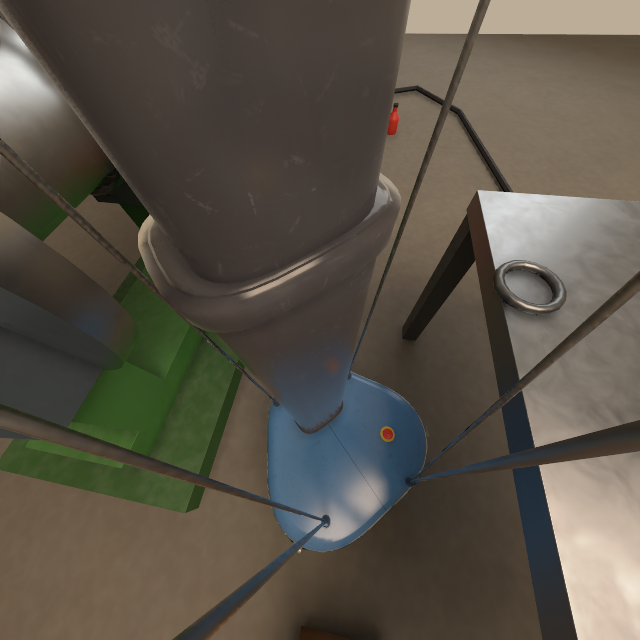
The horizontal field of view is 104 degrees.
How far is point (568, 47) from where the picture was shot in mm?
3275

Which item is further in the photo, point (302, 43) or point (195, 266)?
point (195, 266)

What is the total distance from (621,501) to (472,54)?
503.2 cm

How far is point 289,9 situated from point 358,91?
37 mm

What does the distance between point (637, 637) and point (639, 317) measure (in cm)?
46.7

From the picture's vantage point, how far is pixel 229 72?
70 mm

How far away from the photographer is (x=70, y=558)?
0.909 m

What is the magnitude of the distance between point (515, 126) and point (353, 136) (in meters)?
3.359

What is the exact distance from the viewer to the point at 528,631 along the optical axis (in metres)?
0.788

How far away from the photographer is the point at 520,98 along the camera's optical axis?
259.8 cm

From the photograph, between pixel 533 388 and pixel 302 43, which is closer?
pixel 302 43

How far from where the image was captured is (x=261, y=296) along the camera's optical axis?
0.137 m

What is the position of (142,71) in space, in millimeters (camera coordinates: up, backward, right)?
(64, -63, -46)

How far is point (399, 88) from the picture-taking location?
2679 millimetres

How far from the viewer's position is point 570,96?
2.585 meters

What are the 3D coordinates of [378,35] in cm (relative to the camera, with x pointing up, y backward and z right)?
(10.0, -8.7, 2.1)

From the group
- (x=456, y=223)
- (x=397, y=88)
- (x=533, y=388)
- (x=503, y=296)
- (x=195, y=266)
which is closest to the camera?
(x=195, y=266)

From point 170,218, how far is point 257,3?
0.071 m

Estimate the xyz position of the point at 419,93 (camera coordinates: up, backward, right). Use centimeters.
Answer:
(251.4, -273.2, 110.4)

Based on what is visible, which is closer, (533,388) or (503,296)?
(533,388)

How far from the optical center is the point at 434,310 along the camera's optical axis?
1.027 m

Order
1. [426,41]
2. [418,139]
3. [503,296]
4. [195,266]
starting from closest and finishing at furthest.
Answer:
[195,266]
[503,296]
[418,139]
[426,41]

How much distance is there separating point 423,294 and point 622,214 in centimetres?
54.4
